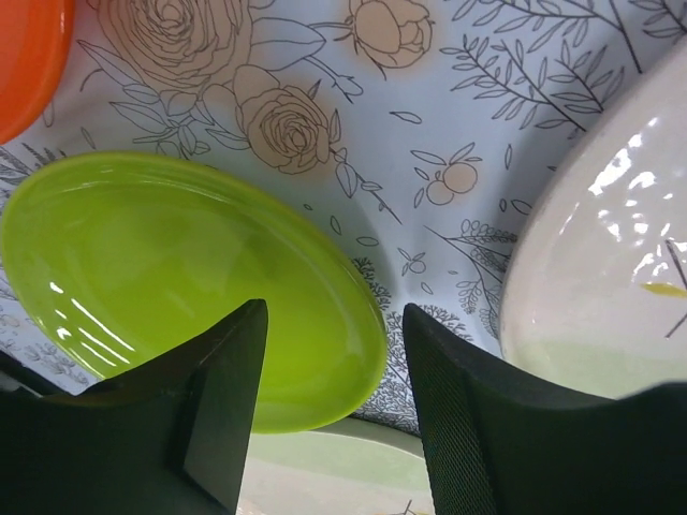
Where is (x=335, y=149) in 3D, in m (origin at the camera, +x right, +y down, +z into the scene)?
(0.000, -0.033, 0.124)

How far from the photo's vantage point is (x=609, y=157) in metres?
0.101

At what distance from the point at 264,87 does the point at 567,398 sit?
10.2cm

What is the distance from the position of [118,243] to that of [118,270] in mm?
15

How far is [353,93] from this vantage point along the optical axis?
0.112 m

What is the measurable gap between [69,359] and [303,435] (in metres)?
0.139

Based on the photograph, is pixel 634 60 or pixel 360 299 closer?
pixel 634 60

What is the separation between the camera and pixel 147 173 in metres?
0.122

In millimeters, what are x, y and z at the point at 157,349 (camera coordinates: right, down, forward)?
(-79, 39, 187)

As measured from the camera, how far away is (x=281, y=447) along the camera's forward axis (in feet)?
0.788

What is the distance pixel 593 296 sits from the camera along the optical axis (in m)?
0.132

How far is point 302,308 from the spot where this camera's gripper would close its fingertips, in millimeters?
14

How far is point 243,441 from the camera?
0.116 meters

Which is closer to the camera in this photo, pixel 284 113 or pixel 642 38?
pixel 642 38

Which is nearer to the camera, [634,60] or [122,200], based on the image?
[634,60]

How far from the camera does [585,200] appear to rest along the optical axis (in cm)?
11.0

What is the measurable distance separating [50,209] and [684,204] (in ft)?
0.612

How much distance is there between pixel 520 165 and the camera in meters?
0.117

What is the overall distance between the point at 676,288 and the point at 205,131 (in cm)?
15.0

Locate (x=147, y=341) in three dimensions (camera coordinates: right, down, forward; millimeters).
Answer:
(-83, 35, 184)

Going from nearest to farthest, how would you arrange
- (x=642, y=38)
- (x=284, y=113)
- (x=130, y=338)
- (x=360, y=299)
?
(x=642, y=38), (x=284, y=113), (x=360, y=299), (x=130, y=338)

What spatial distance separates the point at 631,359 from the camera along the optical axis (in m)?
0.147

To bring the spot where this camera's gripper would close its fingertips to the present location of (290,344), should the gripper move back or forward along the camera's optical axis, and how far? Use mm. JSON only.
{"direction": "forward", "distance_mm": 24}

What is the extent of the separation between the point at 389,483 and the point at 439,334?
17.6 centimetres

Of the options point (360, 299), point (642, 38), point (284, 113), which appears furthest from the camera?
point (360, 299)

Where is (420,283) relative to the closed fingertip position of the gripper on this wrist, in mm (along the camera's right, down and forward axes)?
(32, -10, 2)

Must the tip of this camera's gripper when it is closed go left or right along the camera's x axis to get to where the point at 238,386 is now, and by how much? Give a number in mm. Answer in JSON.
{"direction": "left", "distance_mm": 24}
